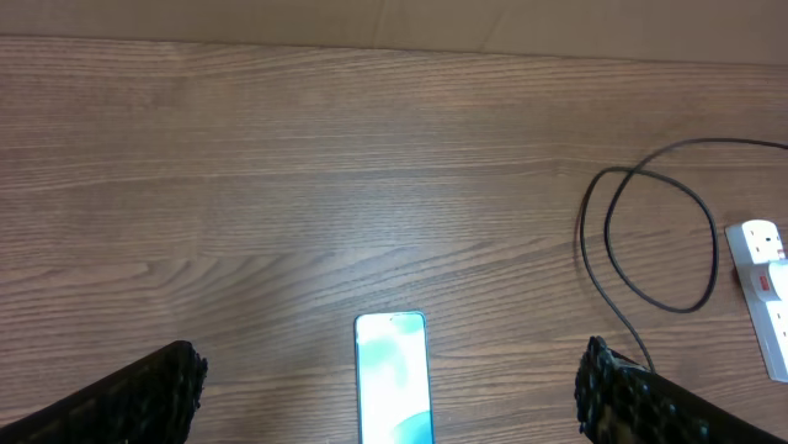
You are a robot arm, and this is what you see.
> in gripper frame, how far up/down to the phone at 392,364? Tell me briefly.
It's 248 millimetres down in the gripper's frame.
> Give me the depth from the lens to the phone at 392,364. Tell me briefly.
423 millimetres from the camera.
